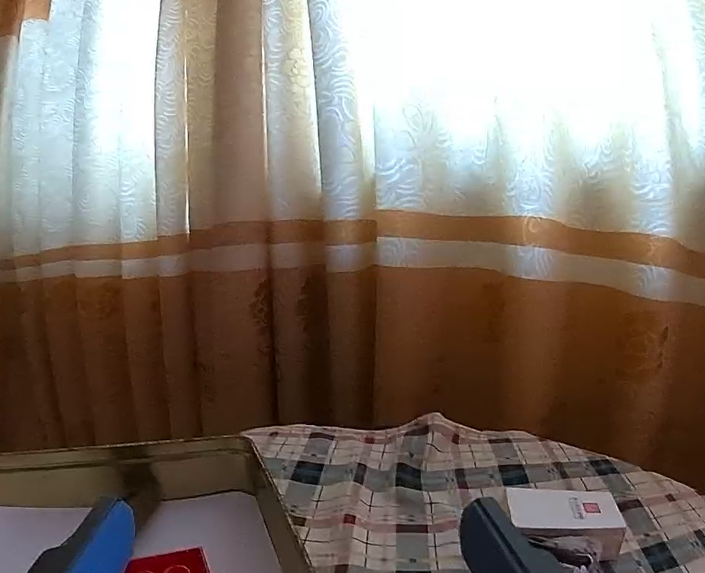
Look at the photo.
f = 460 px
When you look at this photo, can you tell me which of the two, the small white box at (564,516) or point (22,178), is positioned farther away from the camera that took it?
Point (22,178).
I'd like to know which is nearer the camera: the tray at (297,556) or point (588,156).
The tray at (297,556).
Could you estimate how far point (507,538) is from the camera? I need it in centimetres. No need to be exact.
8 centimetres.
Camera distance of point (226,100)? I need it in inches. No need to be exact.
23 inches.
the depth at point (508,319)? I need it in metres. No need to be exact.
0.50 metres.
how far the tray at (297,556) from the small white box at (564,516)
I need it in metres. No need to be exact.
0.16 metres.
